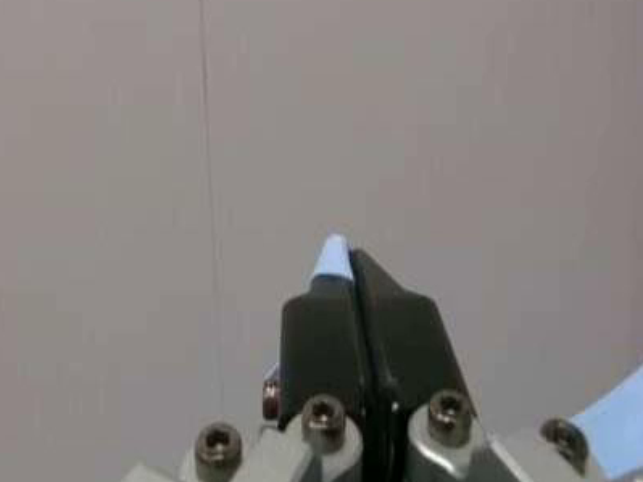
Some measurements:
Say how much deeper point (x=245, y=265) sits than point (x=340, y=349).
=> Roughly 41 centimetres.
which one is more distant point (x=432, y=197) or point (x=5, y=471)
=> Point (x=432, y=197).
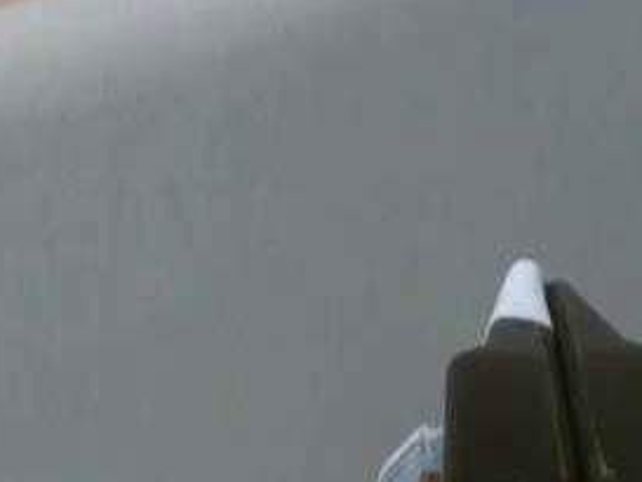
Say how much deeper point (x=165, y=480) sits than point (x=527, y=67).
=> Roughly 7 centimetres.
